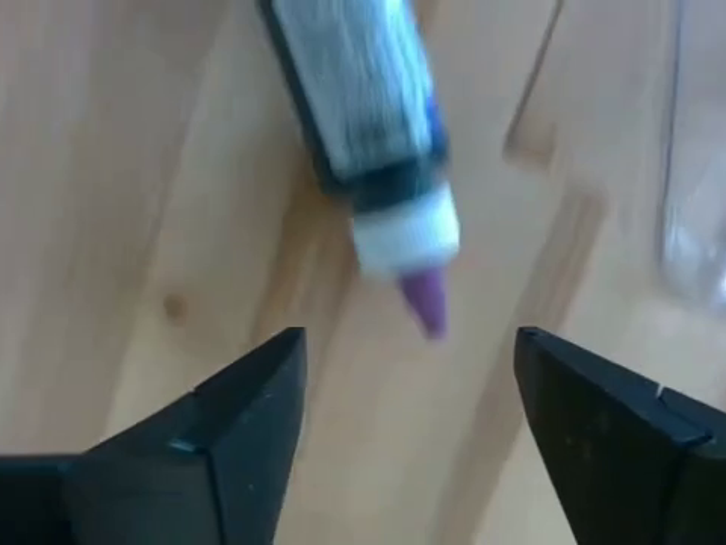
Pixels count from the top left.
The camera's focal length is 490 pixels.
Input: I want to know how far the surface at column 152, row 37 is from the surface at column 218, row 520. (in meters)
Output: I'd say 0.119 m.
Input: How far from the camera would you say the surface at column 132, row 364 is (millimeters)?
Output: Somewhere near 145 mm.
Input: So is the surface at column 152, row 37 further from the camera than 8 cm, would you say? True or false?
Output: true
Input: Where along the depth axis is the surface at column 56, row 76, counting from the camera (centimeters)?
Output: Roughly 12.7 cm from the viewpoint.
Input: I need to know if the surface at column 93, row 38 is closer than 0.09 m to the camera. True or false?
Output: false
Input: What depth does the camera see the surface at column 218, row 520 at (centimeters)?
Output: Depth: 6.2 cm.
